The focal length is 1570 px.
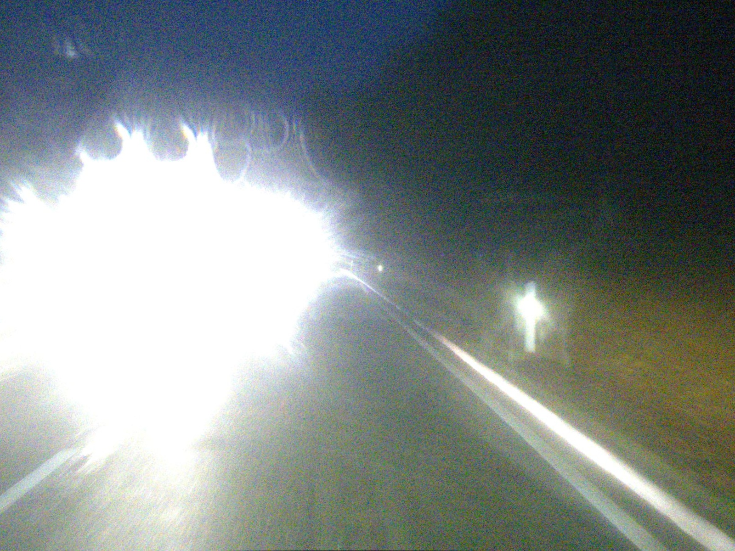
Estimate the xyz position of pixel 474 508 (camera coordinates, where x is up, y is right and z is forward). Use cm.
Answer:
(-138, 64, 943)

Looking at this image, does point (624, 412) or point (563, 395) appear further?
point (563, 395)

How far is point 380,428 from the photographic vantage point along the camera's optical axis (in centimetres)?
1354

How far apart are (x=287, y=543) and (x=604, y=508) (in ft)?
7.50

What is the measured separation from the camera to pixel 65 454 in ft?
37.2

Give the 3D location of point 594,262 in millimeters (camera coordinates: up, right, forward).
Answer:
(235, 4233, 29408)

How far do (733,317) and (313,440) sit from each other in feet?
15.7

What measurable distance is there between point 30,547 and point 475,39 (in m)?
34.4

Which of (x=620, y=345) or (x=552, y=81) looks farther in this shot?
(x=552, y=81)

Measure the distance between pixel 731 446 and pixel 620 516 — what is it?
8.34 feet

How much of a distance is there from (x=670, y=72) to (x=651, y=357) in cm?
1360

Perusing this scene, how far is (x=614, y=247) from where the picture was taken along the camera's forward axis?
1151 inches

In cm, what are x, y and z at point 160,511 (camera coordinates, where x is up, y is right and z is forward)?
(-136, -121, 914)

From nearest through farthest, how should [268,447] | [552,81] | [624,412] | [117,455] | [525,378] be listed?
1. [117,455]
2. [268,447]
3. [624,412]
4. [525,378]
5. [552,81]

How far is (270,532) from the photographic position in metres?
8.34

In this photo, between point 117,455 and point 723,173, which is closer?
point 117,455

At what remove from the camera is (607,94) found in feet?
129

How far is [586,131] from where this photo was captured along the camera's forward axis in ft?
128

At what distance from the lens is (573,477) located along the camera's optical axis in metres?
10.8

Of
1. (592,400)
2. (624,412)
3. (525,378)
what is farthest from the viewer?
(525,378)

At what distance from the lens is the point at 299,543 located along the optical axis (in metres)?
8.25

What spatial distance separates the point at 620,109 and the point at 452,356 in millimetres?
14344

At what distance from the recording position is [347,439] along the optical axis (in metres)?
12.9
